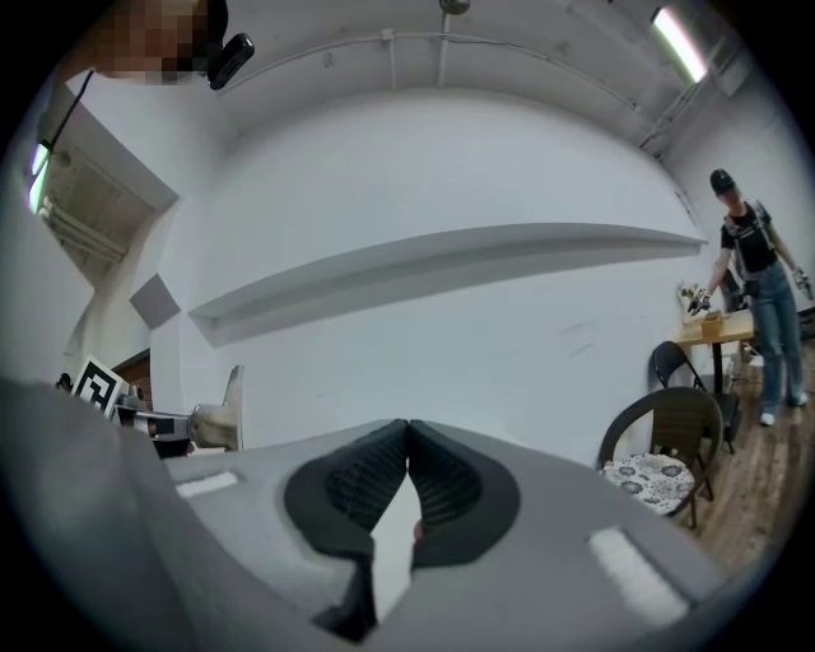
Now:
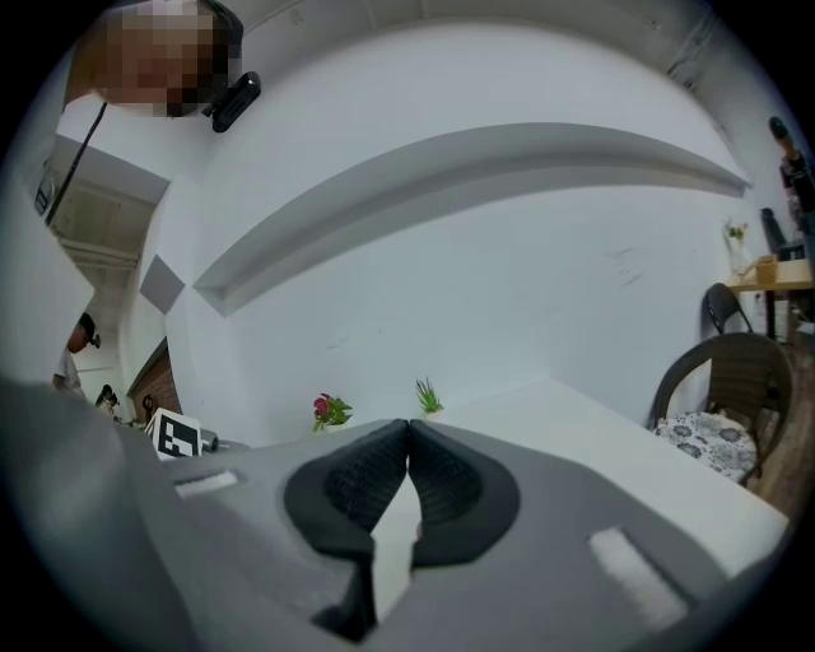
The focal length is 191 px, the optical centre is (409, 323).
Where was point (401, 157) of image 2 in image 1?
[401, 246]
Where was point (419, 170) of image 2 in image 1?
[413, 254]
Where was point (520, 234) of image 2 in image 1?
[486, 317]
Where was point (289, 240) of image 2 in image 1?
[291, 291]
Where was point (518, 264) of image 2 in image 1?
[483, 341]
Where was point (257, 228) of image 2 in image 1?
[266, 279]
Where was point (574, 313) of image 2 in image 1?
[525, 381]
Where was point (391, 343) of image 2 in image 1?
[375, 398]
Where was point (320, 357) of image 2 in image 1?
[309, 403]
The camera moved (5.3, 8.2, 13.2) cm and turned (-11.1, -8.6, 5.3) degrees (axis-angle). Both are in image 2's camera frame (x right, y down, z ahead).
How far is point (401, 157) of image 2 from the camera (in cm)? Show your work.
Same point in image 1: (401, 246)
Lens distortion: too large to triangulate
Depth by eye ≈ 43.9 cm
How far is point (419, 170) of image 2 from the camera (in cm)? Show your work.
Same point in image 1: (413, 254)
Lens distortion: too large to triangulate
Depth by eye ≈ 50.7 cm
